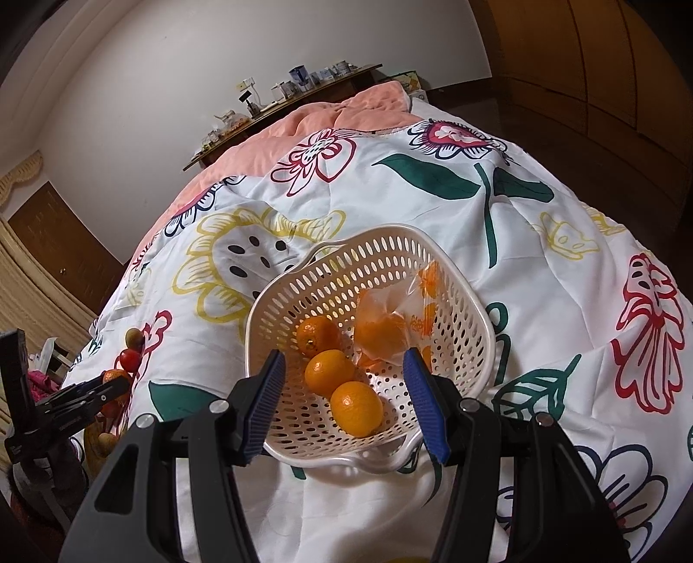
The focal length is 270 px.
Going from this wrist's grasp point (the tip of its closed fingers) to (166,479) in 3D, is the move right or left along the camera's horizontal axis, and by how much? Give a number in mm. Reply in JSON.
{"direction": "left", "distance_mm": 52}

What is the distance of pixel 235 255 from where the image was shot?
28.2 cm

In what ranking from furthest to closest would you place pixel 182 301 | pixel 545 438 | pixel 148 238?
pixel 148 238 > pixel 182 301 > pixel 545 438

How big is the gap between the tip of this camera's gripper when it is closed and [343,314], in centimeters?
11.8

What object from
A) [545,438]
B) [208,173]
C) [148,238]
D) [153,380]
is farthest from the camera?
[148,238]

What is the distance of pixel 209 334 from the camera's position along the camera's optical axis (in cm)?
19.3

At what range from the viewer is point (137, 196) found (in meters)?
2.473

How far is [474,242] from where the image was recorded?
8.64 inches

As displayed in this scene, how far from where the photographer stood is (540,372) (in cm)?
12.3

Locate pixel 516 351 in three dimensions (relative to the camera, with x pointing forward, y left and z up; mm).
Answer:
(151, -118, -45)

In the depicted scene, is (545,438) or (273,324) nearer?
(545,438)

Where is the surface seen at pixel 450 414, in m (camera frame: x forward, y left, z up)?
(0.072, -0.033, -0.040)

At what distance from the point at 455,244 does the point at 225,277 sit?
22.3 cm

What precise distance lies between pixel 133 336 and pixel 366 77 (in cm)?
269.4

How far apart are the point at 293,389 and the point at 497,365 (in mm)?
160

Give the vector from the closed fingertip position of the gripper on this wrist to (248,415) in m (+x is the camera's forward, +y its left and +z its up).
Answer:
(-0.055, 0.031, -0.005)

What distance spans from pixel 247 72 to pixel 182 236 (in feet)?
8.643

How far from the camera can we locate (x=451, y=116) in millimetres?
708

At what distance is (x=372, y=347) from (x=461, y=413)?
0.415 feet

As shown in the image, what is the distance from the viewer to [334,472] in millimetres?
144

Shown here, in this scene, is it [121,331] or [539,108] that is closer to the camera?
[121,331]

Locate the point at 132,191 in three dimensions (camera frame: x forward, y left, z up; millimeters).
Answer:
(2403, 2648, 1180)

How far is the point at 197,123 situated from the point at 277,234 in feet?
9.193

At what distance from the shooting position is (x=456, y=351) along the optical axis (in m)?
0.163

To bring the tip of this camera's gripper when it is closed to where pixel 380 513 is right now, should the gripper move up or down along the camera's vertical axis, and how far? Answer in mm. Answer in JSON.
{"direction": "down", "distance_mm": 85}

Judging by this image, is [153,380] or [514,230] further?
[514,230]

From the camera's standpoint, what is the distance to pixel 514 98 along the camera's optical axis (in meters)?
1.411
